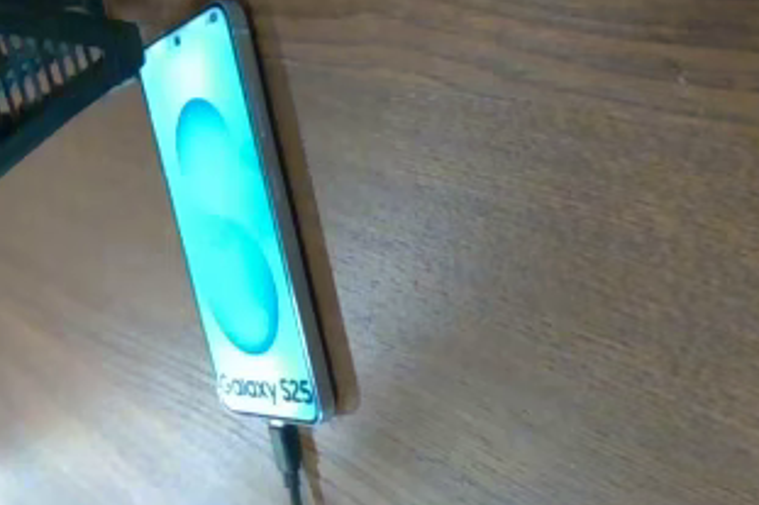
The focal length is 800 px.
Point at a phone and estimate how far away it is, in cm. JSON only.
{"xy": [201, 74], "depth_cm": 27.6}
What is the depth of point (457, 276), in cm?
22.9
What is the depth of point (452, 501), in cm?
25.5
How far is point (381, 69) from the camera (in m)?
0.230
